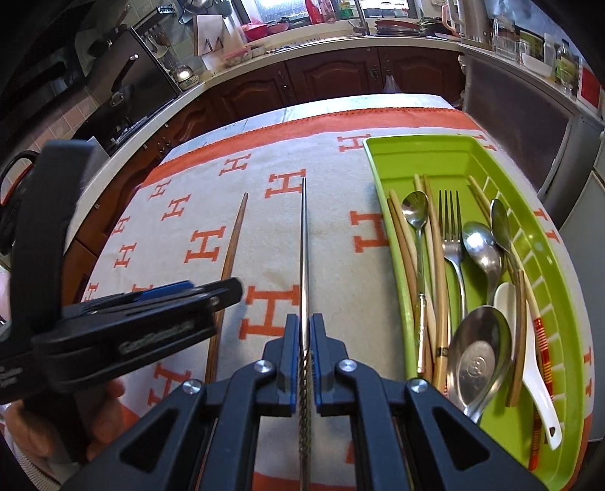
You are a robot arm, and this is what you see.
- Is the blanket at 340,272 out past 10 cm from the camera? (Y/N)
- Y.
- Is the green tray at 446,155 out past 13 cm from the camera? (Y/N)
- Y.
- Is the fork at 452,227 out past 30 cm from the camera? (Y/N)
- N.
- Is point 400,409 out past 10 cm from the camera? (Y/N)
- N.
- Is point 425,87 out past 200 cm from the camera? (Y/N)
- N.
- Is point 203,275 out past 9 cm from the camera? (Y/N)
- Y.
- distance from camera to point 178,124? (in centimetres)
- Around 61.3 cm.
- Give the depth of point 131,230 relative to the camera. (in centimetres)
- Around 31.0 cm.
